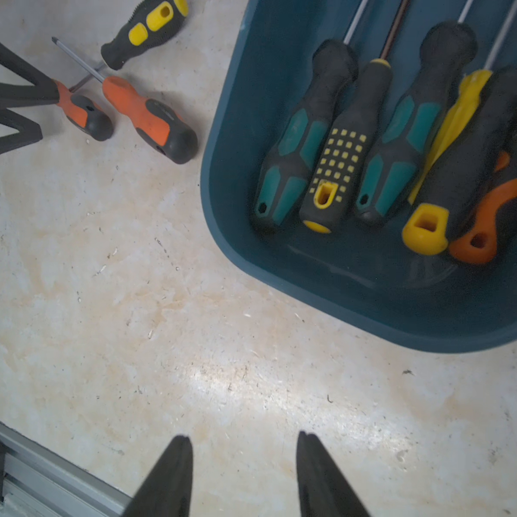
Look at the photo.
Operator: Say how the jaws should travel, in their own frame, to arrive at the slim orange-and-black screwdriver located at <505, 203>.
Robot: To get to the slim orange-and-black screwdriver located at <505, 203>: 0.123 m to the right, 0.054 m up and 0.076 m forward.
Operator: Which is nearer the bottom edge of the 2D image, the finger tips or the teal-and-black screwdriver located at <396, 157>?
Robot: The finger tips are nearer the bottom of the 2D image than the teal-and-black screwdriver located at <396, 157>.
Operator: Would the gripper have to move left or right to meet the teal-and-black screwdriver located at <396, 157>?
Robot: That's right.
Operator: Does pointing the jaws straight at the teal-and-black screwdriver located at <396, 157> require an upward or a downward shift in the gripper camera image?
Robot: Up in the wrist-cam view.
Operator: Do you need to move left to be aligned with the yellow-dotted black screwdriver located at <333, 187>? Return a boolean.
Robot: false
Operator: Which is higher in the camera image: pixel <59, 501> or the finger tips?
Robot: The finger tips are higher in the camera image.
